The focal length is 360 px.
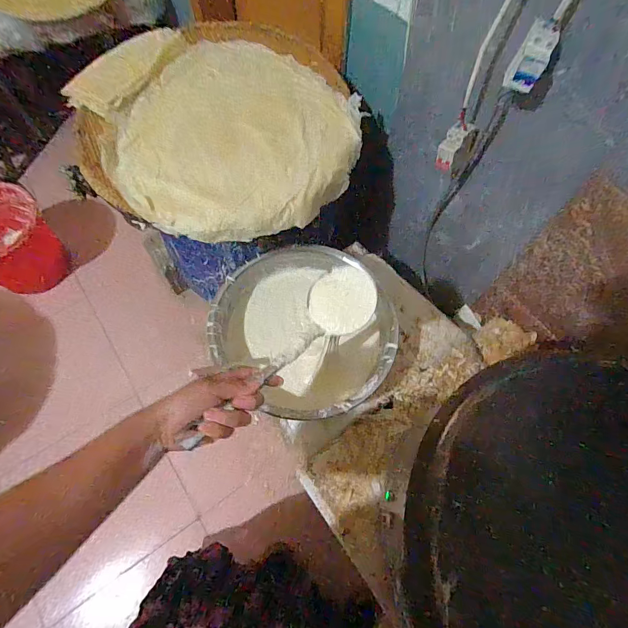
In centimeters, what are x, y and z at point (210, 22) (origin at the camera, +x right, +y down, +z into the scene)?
(-26.2, -74.0, 91.6)

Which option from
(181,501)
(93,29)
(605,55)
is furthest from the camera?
(93,29)

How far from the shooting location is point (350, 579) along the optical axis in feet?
2.17

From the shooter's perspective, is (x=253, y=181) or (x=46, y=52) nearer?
(x=253, y=181)

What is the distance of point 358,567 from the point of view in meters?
0.67

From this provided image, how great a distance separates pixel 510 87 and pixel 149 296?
1444 mm

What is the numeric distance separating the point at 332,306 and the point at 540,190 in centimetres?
46.9

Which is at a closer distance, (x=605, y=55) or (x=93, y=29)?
(x=605, y=55)

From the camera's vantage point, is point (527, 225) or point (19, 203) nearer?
point (527, 225)

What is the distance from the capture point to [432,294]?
110.4 cm

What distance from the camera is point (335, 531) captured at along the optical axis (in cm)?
69.4

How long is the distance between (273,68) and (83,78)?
42.7cm

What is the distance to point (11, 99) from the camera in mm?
1455

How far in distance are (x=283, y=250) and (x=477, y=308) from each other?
550 mm

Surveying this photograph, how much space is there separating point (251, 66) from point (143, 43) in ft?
0.86

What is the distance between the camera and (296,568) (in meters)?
0.70

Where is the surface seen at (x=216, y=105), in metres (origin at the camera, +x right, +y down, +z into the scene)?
(-0.219, -0.471, 0.817)

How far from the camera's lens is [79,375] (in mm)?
1415

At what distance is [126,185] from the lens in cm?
72.4

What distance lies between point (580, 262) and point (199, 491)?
1261mm

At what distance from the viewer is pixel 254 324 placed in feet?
2.72

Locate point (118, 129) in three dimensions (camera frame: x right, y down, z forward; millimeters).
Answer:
(-419, -396, 774)

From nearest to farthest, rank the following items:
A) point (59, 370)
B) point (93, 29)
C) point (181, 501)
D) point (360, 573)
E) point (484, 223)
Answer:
point (360, 573) → point (484, 223) → point (181, 501) → point (59, 370) → point (93, 29)
